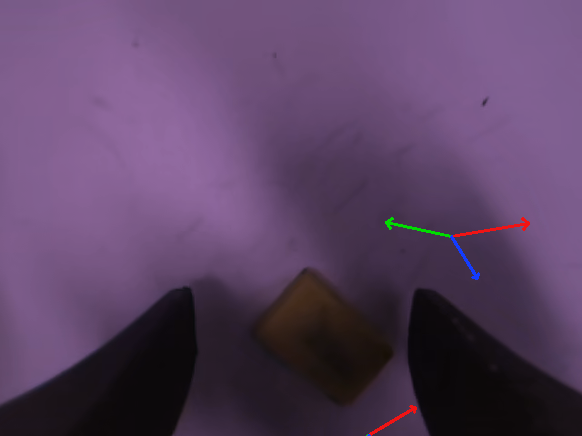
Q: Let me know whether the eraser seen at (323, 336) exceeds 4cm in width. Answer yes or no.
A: No
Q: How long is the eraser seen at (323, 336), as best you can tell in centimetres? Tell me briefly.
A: Around 3.4cm long.
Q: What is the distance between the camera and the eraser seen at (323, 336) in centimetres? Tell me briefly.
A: Somewhere near 11.9cm.
